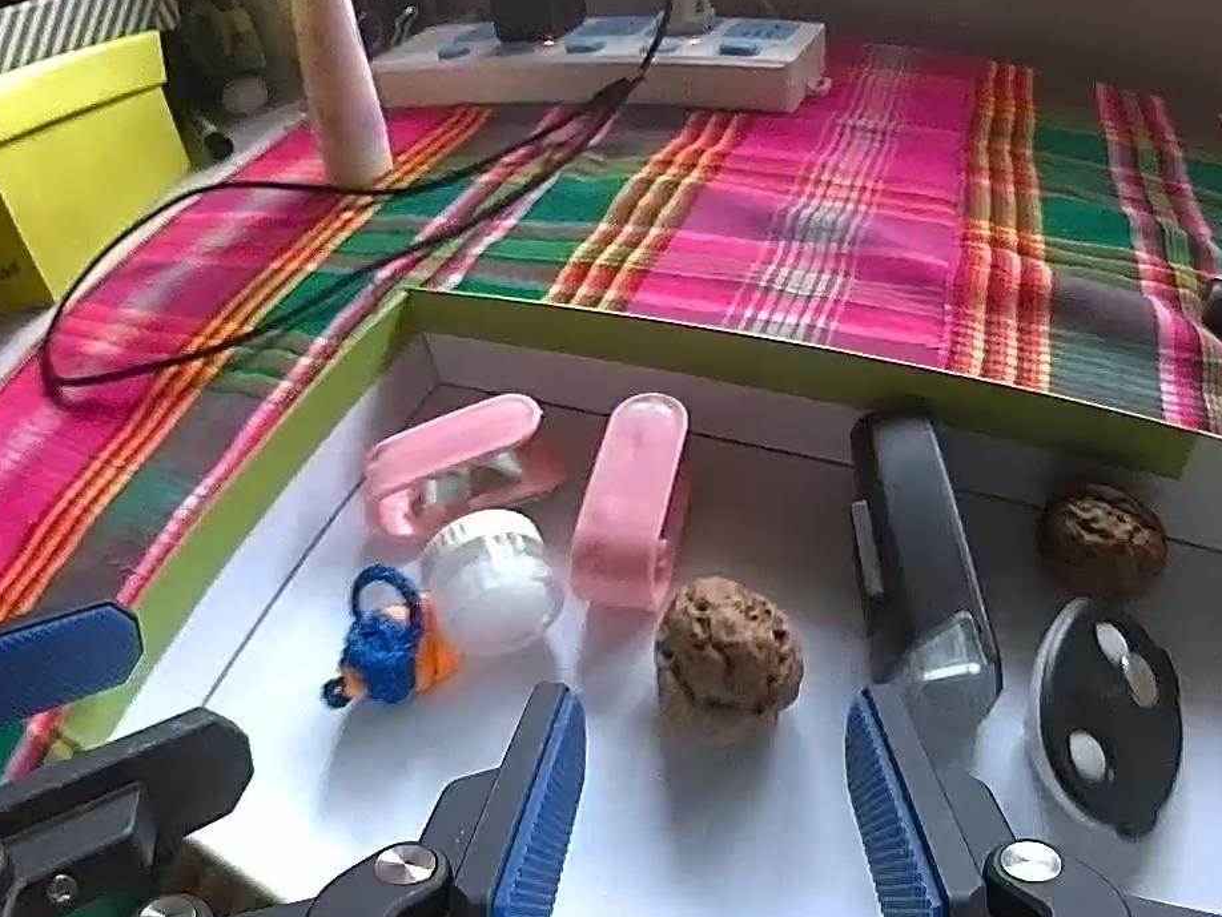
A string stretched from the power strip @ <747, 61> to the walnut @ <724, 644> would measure 0.303 m.
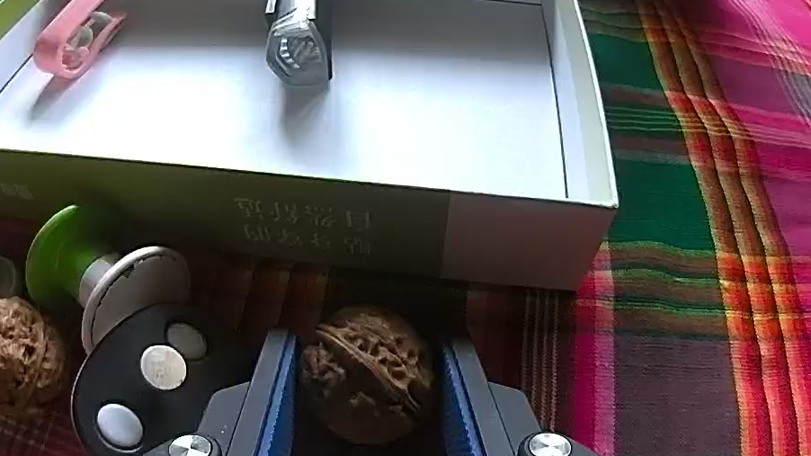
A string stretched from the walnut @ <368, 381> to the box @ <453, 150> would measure 0.088 m.
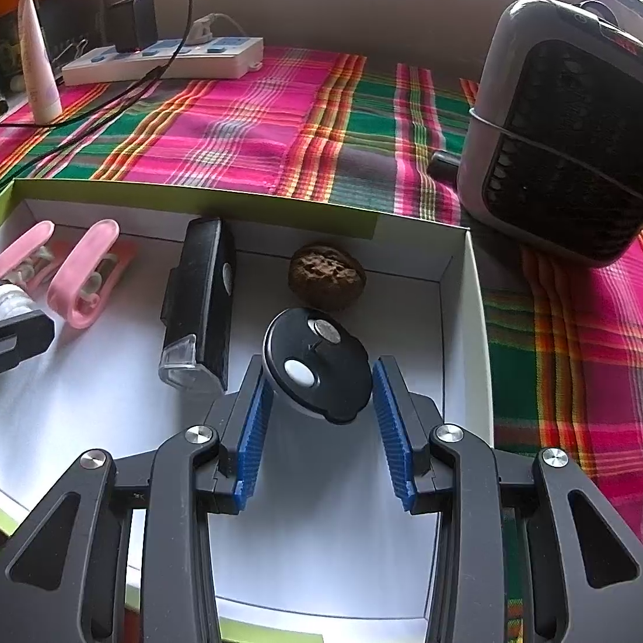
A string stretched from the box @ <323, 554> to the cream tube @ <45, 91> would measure 0.406 m.
